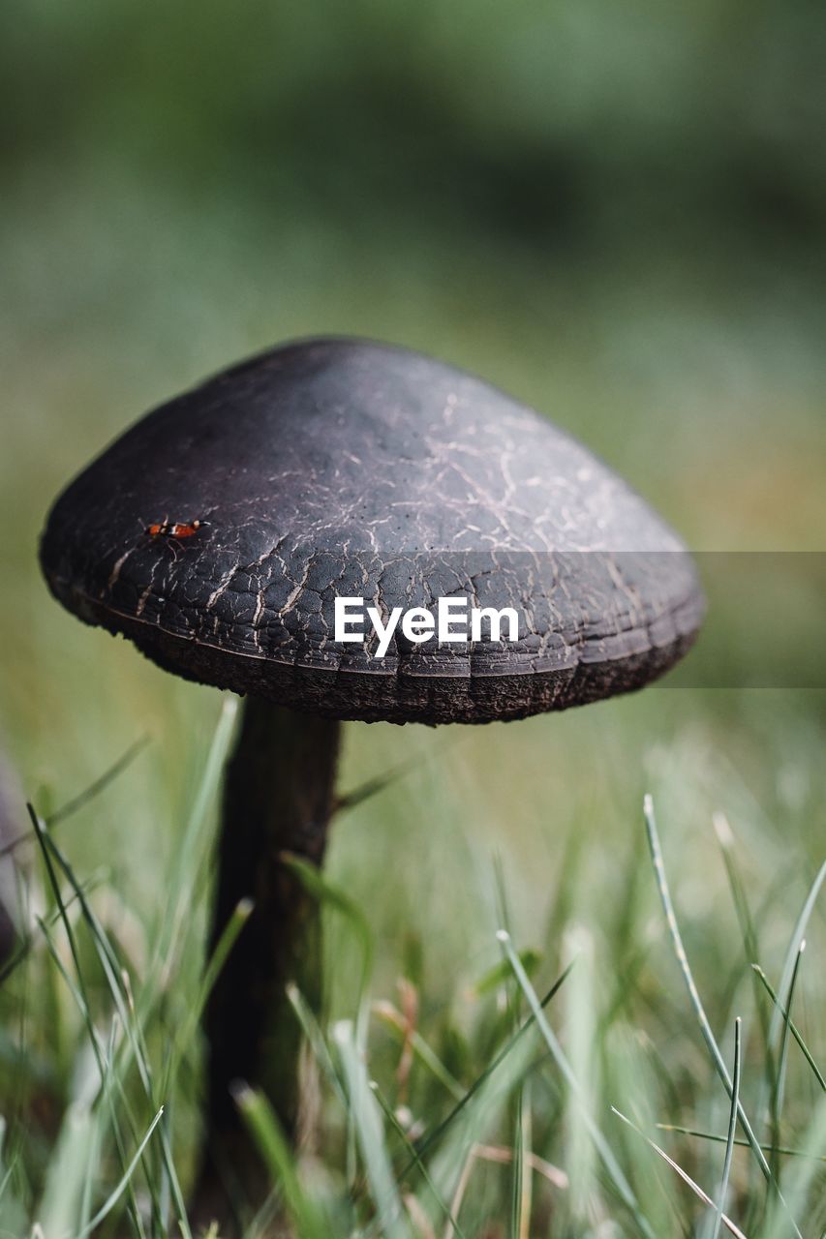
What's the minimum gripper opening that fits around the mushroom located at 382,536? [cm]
around 4.5 cm

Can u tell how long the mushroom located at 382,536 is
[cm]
around 6.4 cm

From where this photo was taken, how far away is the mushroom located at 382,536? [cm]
around 12.3 cm

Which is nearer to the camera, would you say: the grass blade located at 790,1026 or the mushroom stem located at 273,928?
the grass blade

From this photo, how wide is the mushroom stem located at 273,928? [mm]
around 10 mm

